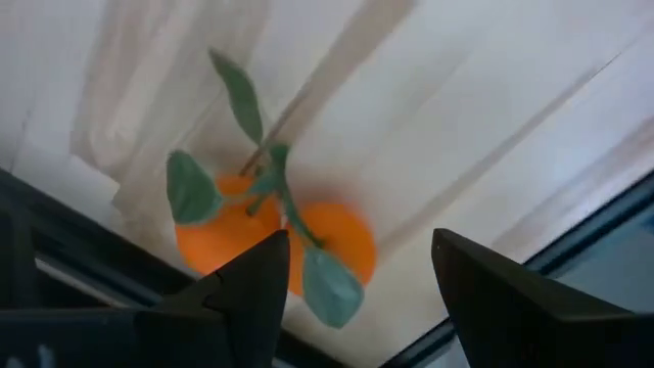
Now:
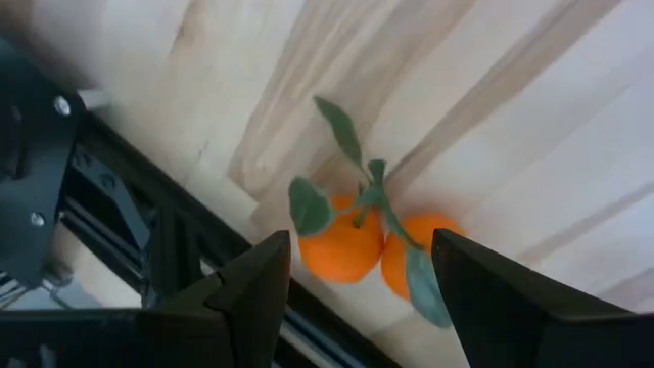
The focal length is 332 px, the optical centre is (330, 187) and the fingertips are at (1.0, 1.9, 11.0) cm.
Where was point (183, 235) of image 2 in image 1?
[9, 230]
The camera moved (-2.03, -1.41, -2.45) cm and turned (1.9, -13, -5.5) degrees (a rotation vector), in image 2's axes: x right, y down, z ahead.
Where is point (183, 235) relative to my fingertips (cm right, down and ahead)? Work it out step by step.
Same point in image 1: (9, 230)
Lens distortion: small
Corrected for the turn = (9, 230) rotated by (-1.9, 13, 5.5) degrees = (127, 211)
Disparity in x = 127 - 183 = -56 px
Pixels from centre = 127 - 330 = -203 px
Depth = (focal length * move right - pixels from centre * move ahead) / disparity = (332 * (-2.03) - (-203) * (-2.45)) / (-56) = (-673.96 - 497.35) / (-56) = -1171.31 / (-56) = 20.9 cm
Right of the camera = (x - centre x) * depth / focal length = (183 - 330) * 20.9 / 332 = -9.3 cm
Down from the camera = (y - centre y) * depth / focal length = (235 - 187) * 20.9 / 332 = 3.0 cm
From the fingertips = (right, down, depth) - fingertips = (-9.3, 3.0, 20.9) - (1.0, 1.9, 11.0) = (-10.3, 1.1, 9.9) cm
If I closed now, would that point be between the fingertips? no
